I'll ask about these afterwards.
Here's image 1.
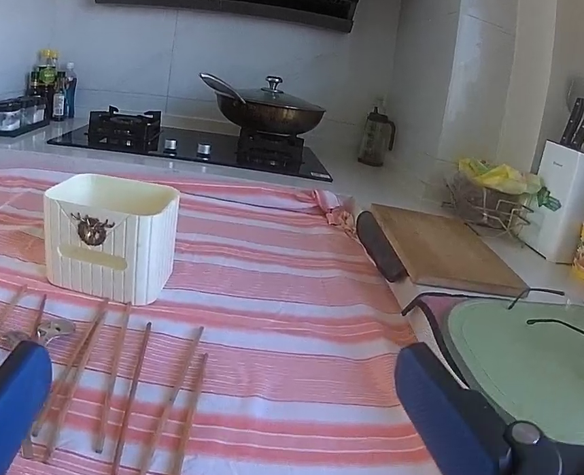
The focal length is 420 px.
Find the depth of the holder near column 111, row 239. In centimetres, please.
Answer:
45.7
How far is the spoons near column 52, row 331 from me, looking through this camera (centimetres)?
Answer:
40.1
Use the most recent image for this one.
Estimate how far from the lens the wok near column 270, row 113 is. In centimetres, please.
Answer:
104.7
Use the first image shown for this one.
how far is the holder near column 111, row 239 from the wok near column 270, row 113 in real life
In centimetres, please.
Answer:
69.1
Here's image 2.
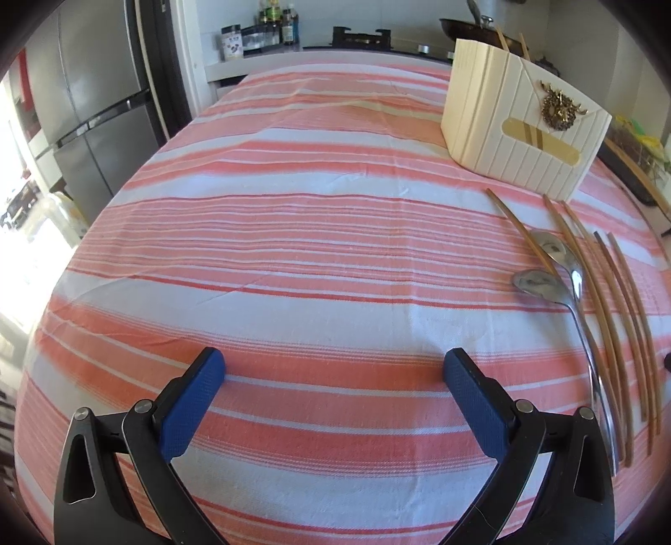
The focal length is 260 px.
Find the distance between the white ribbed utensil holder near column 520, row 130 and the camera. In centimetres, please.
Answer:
15.1
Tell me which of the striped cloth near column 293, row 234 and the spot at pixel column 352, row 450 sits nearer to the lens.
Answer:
spot at pixel column 352, row 450
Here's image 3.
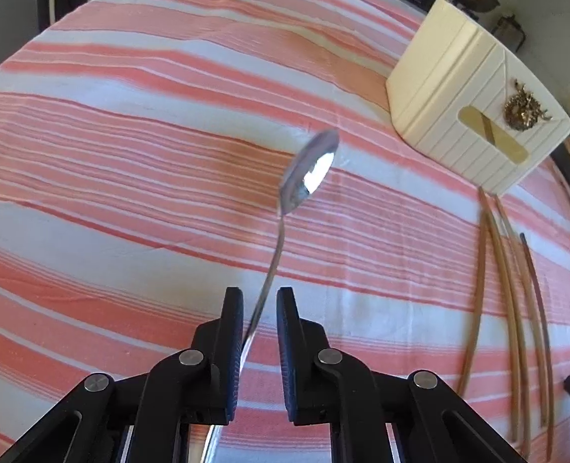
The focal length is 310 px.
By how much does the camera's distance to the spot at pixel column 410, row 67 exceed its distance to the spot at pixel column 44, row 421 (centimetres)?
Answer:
20.9
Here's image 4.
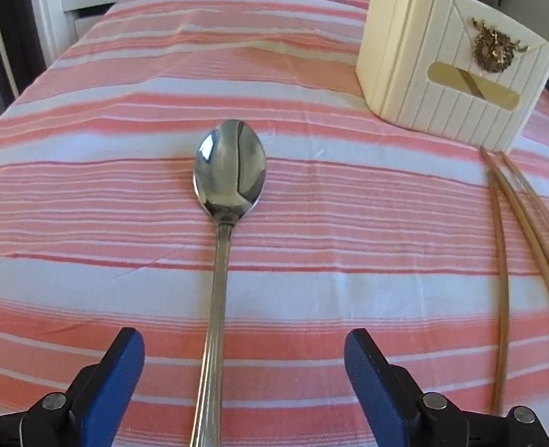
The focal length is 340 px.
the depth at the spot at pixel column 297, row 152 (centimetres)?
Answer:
21.5
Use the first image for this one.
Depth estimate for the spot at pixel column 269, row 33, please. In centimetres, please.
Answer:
132.4
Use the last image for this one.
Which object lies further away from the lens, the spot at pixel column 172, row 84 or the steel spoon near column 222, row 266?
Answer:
spot at pixel column 172, row 84
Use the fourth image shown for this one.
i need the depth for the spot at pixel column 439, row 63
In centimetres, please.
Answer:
21.4
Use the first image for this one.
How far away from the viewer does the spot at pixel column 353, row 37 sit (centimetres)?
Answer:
135.2
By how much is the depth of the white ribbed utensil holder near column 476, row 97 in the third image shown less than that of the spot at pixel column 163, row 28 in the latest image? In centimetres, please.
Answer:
19.1
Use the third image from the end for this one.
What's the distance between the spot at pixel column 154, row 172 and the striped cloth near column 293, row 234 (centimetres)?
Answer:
20.1
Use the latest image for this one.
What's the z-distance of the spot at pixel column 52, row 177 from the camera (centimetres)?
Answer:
18.2
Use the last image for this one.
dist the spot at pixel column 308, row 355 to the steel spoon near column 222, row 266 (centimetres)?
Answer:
5.6
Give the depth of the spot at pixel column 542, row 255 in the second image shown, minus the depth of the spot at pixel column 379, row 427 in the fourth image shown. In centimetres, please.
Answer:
5.9
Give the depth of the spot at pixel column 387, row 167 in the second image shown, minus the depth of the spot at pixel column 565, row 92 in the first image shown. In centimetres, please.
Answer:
-62.8
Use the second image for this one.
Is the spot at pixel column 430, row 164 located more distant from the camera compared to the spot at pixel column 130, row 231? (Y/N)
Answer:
Y.
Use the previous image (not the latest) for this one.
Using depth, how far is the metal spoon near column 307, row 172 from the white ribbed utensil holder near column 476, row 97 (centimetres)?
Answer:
15.9
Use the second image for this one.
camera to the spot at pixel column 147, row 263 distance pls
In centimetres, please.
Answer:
14.0
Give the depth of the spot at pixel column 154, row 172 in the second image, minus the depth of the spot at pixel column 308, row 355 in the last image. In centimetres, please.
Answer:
8.5
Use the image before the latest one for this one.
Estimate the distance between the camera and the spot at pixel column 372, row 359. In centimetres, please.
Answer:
14.1
